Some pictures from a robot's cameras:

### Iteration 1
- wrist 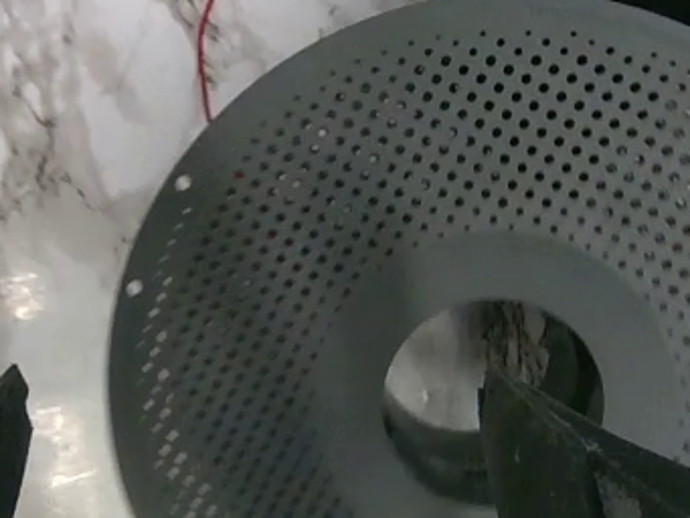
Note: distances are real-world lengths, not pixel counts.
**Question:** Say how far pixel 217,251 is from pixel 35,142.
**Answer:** 16.5 centimeters

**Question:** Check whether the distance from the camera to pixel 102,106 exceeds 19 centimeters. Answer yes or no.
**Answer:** yes

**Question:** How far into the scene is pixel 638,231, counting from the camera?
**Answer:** 17.7 centimeters

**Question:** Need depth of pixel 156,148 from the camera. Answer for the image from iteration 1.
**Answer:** 30.9 centimeters

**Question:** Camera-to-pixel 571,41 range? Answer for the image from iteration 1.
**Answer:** 17.3 centimeters


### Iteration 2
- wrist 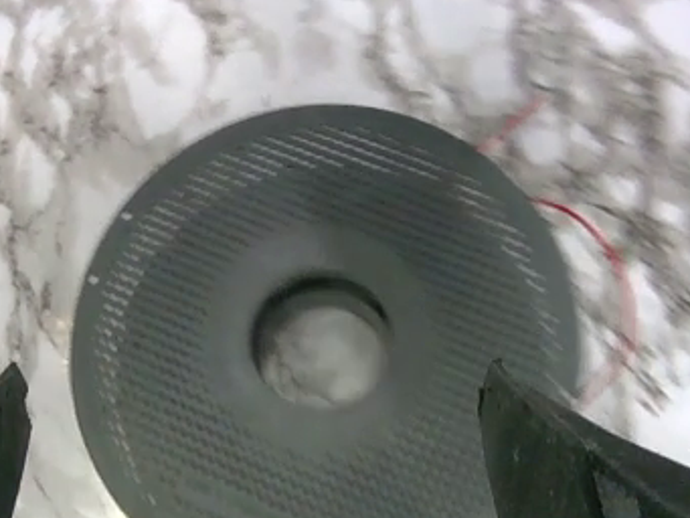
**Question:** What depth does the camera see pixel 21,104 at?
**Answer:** 42.1 centimeters

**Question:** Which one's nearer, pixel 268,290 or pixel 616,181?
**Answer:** pixel 268,290

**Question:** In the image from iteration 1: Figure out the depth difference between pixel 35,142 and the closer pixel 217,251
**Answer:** 12.9 centimeters

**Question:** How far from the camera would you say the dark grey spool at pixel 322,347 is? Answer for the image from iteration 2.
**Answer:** 37.4 centimeters

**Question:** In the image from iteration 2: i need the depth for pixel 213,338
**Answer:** 30.9 centimeters

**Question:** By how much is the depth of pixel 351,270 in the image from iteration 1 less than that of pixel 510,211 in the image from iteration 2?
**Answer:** 14.2 centimeters

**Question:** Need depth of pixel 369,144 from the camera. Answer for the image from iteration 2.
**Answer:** 33.2 centimeters

